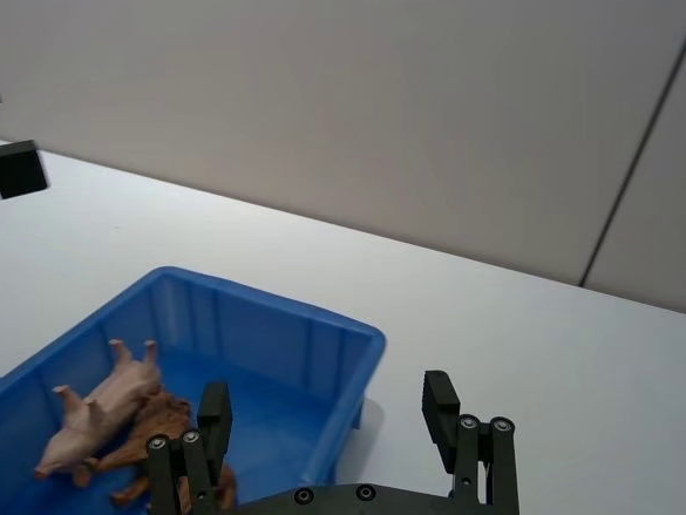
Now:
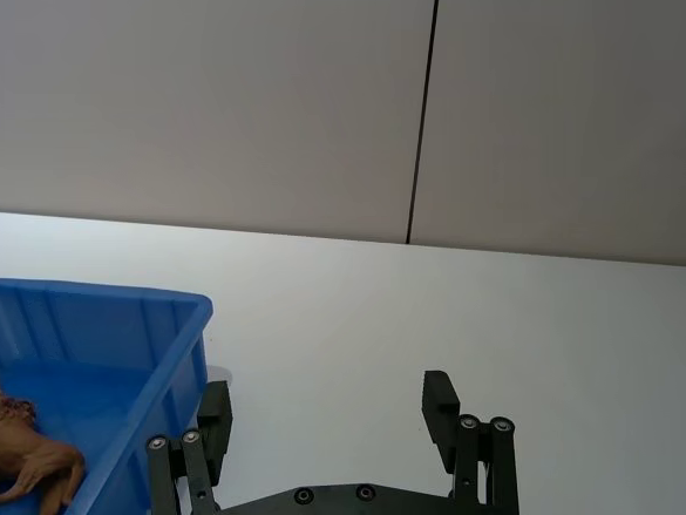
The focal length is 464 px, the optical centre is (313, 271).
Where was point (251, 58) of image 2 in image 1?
[449, 57]
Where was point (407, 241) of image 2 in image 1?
[582, 282]
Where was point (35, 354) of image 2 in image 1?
[192, 346]
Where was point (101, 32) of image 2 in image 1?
[293, 15]
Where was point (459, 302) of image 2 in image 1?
[655, 378]
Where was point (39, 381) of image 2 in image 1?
[193, 376]
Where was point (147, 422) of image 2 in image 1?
[322, 481]
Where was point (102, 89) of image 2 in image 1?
[282, 74]
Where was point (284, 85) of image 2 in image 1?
[480, 90]
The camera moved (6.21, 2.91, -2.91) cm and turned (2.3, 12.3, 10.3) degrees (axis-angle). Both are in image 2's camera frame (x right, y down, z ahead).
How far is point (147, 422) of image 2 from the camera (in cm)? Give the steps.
In image 1: (322, 481)
Lens distortion: small
Without the rotation = (322, 481) rotated by (-2.3, -12.3, -10.3) degrees = (262, 510)
Parallax in x = 262 − 147 = 115 px
Pixels from centre = 262 − 313 = -51 px
Depth = (focal length × move right − pixels from centre × move ahead) / parallax = (464 × 6.21 − (-51) × (-2.91)) / 115 = (2881.44 − 148.41) / 115 = 2733.03 / 115 = 23.8 cm
